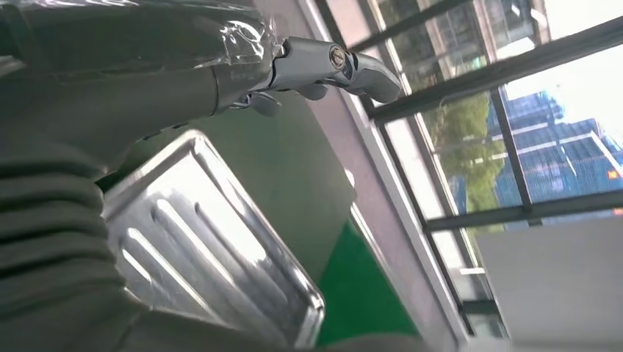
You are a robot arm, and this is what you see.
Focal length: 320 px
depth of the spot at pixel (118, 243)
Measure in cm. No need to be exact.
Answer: Approx. 29 cm
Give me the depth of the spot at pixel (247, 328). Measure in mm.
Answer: Approx. 382 mm
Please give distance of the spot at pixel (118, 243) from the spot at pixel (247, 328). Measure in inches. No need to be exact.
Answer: Approx. 7 in
